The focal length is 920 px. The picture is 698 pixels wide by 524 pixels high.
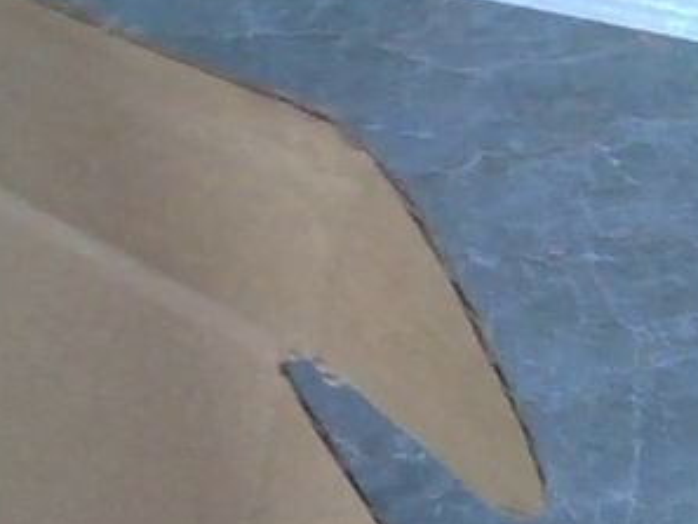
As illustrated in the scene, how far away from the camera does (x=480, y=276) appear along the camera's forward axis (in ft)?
1.179

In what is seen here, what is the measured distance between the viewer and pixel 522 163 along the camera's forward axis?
0.384 m

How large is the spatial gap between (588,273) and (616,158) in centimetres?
5.6

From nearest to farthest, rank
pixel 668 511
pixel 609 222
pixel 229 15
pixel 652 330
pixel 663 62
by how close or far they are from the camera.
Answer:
pixel 668 511
pixel 652 330
pixel 609 222
pixel 663 62
pixel 229 15

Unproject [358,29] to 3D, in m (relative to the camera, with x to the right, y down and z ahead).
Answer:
(0.005, -0.105, 0.429)

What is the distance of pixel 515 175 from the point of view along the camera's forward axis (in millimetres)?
381

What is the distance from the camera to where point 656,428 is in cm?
32.1

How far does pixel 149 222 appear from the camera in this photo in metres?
0.139

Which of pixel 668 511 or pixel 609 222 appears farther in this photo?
pixel 609 222

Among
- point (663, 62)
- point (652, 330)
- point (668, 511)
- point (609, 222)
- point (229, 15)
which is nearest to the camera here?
point (668, 511)

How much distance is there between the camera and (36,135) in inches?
5.57

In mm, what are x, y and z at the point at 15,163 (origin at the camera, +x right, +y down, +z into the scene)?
(-52, -15, 148)

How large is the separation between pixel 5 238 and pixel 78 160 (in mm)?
30

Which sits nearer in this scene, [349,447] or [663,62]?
[349,447]

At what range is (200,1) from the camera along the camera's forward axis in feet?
1.465

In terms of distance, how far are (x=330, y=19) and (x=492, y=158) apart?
107 millimetres

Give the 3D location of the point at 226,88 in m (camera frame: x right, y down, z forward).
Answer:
(-0.015, -0.021, 0.117)

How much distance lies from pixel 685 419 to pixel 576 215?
0.093 m

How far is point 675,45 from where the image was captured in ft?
1.335

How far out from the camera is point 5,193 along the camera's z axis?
154 mm

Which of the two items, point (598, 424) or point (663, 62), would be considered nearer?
point (598, 424)

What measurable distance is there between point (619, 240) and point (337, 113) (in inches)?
5.22

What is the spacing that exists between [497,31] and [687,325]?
0.162 meters
